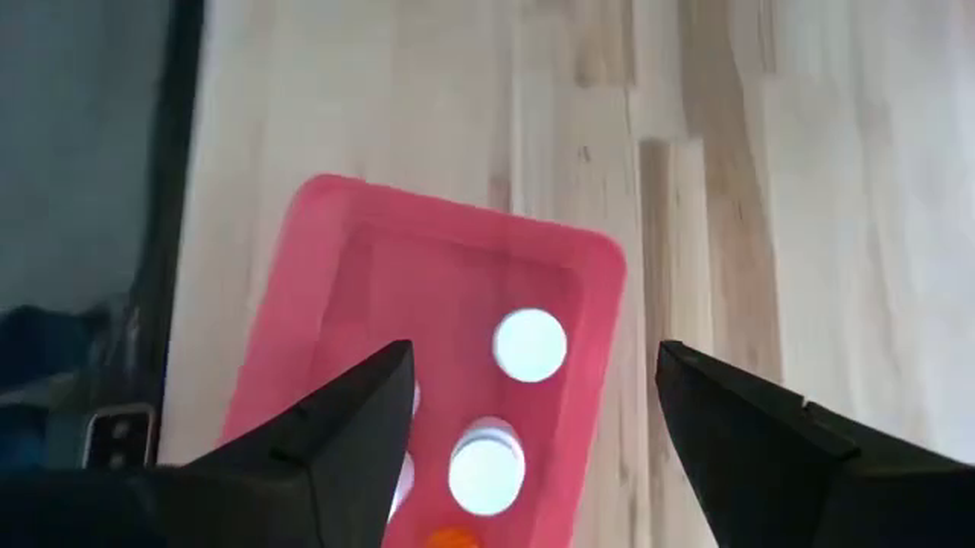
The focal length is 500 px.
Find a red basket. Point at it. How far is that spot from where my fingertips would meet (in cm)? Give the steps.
Where the fingertips would meet: at (544, 359), depth ~ 10.9 cm
Red basket: at (404, 265), depth ~ 32.6 cm
Forward = object depth - fingertip depth = 32.6 - 10.9 = 21.7 cm
Right of the fingertips ~ -7.1 cm
Down from the fingertips ~ -2.5 cm
Distance = sqrt(forward**2 + right**2 + down**2) = sqrt(21.7**2 + (-7.1)**2 + (-2.5)**2) = 23.0 cm
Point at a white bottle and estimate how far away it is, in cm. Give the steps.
Position in the image: (485, 480)
Opposite edges: (450, 466), (524, 466)
Apparent size = 524 - 450 = 74 px
Physical size ~ 3.6 cm
Depth = focal length * physical size / apparent size = 500 * 3.6 / 74 = 24.3 cm
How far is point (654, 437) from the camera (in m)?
0.307
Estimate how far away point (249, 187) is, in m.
0.339
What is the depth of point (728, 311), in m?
0.317
